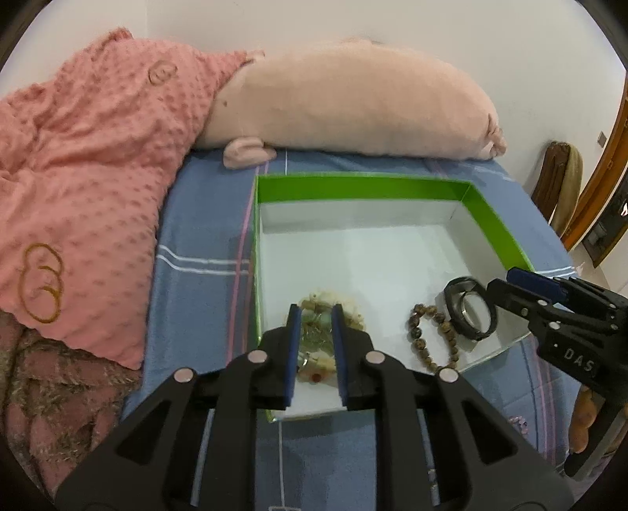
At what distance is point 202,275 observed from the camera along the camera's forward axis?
9.15 inches

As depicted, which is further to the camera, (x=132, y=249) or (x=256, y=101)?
(x=256, y=101)

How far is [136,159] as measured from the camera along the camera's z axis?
23.1 cm

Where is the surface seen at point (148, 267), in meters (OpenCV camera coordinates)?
(-0.166, 0.017, 0.201)

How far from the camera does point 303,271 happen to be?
0.810ft

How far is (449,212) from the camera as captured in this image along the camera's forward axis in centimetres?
29.7

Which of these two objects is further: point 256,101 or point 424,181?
point 256,101

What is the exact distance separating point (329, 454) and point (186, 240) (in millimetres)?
264

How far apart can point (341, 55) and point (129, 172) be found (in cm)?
38.6

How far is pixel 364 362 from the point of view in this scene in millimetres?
74

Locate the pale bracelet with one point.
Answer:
[345, 311]

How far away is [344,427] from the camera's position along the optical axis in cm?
15.5

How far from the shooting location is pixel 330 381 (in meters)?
0.179

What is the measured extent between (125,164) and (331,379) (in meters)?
0.329

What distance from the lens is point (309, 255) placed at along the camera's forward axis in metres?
0.260

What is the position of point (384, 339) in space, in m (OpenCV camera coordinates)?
(0.066, 0.082, 0.207)

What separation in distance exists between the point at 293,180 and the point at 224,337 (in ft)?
0.530

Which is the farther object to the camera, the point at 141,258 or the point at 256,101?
the point at 256,101
